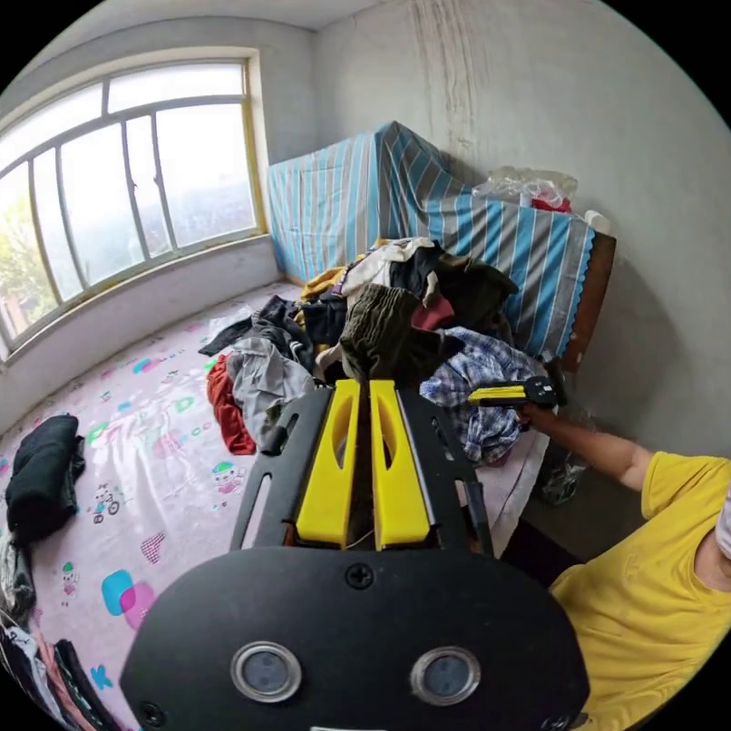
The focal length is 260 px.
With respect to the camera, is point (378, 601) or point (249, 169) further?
point (249, 169)

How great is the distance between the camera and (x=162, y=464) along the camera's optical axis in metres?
0.677

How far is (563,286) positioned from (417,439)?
1216 mm

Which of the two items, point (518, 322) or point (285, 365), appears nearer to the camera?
point (285, 365)

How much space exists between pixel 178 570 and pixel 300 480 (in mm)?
736

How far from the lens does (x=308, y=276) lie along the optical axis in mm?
1868

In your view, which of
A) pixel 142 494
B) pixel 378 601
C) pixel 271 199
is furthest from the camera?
pixel 271 199

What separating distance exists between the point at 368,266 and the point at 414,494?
42.51 inches

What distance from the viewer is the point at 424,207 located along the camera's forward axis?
3.741 ft

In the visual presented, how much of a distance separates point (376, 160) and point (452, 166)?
803 mm

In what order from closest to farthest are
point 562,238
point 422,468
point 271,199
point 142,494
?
point 422,468 < point 142,494 < point 562,238 < point 271,199

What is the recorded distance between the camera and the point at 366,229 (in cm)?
131.6

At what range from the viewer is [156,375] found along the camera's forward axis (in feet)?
3.734

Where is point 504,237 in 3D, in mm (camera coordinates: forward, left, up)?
(973, -620, 574)

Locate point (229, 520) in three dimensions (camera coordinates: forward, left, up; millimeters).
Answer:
(549, 365, -412)

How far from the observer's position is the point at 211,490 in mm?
621

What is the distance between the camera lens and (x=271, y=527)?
0.057m

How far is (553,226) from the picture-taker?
2.659 feet

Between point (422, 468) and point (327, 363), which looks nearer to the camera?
point (422, 468)

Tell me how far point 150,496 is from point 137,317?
1.598 m

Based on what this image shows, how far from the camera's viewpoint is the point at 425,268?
88.5 centimetres

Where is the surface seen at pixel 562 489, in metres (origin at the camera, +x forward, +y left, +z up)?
(1.102, -1.140, -0.677)

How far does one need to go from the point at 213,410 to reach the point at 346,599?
106.6 centimetres
